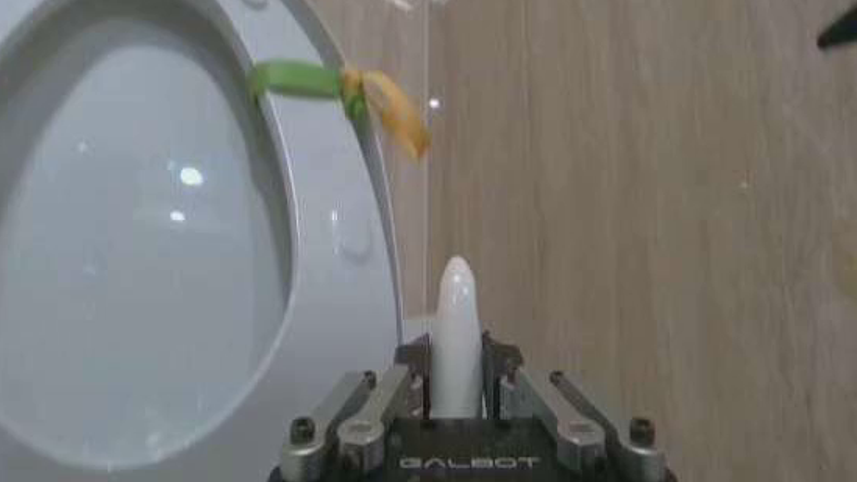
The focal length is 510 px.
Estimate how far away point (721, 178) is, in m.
0.52
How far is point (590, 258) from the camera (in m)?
0.64
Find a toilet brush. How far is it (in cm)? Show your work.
Location: (455, 350)
Endpoints: (431, 337), (481, 337)
Span in pixels = 481 − 431 = 50 px
Physical span ≈ 1.9 cm
Distance from the camera = focal length × physical span / span in pixels = 510 × 1.9 / 50 = 19.4 cm
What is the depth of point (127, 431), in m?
0.33
